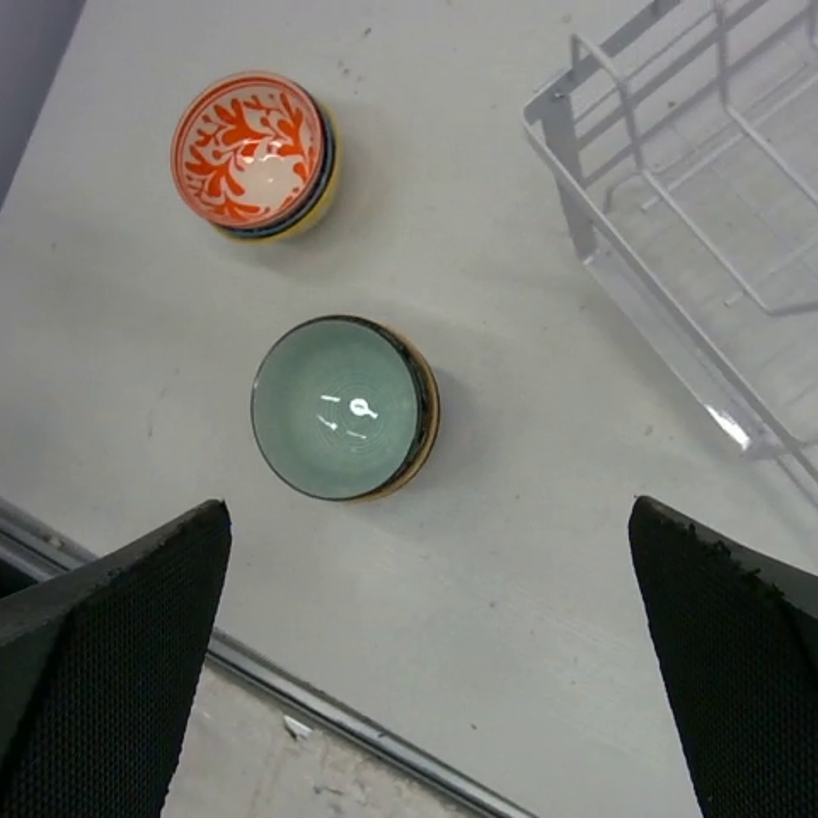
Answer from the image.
Between the red bowl at (249, 152) and the rack, the more distant from the lens is the red bowl.
The green bowl at (341, 408) is roughly one hundred twenty millimetres across.
In camera coordinates, the green bowl at (341, 408) has a depth of four hundred thirty millimetres.
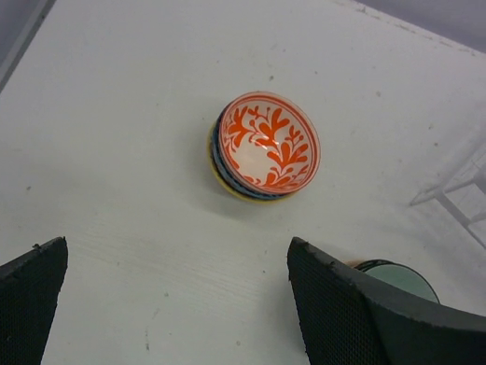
Between the red bowl at (267, 146) and the green bowl at (397, 278), the more distant from the lens is the red bowl.
The red bowl at (267, 146) is roughly one hundred nineteen millimetres across.
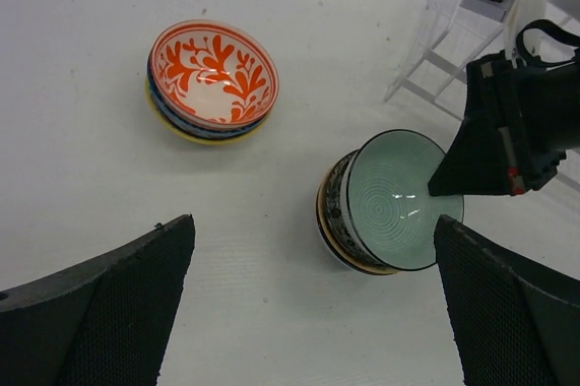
The red-orange bowl is roughly one hundred fifteen millimetres across.
